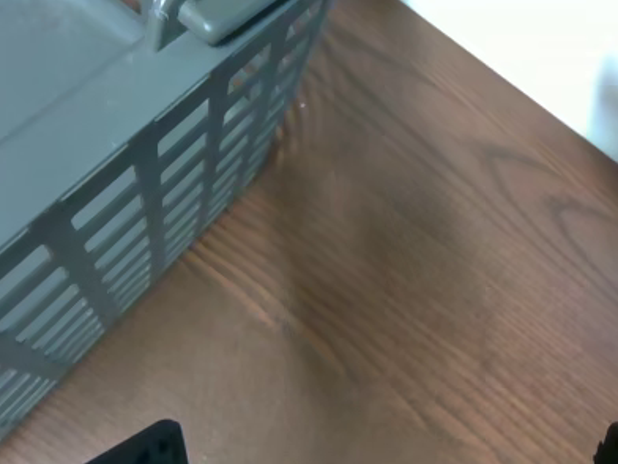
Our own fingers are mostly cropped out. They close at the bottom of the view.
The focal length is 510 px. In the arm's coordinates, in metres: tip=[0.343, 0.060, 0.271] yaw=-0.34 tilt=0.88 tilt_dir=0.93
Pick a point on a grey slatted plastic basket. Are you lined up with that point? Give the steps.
Grey slatted plastic basket: at (11, 286)
Spot straight below the gripper: (244, 459)
Error right in the image ~ -0.090 m
Error up in the image ~ 0.045 m
Image right, in the arm's axes = (cos(yaw), sin(yaw)) = (cos(-0.34), sin(-0.34)) = (0.943, -0.333)
Image up, in the arm's axes = (-sin(yaw), cos(yaw)) = (0.333, 0.943)
Move = error right * image right + error up * image up = -0.090 * (0.943, -0.333) + 0.045 * (0.333, 0.943) = (-0.070, 0.072) m
Goal = tip + move = (0.343, 0.060) + (-0.070, 0.072) = (0.273, 0.132) m
Distance to move = sqrt((-0.070)**2 + 0.072**2) = 0.100 m
Lined up (within 0.02 m)? 0.100 >= 0.02, so no
